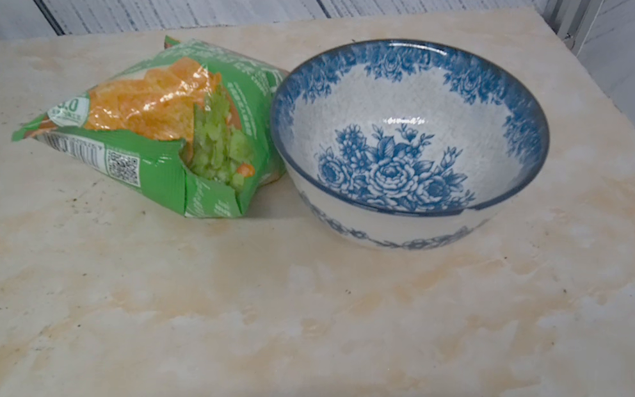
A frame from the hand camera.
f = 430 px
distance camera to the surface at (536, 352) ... 17.8 centimeters.
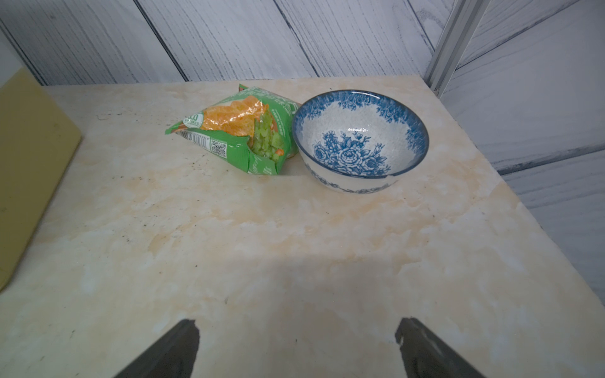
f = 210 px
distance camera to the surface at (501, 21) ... 27.5 centimeters.
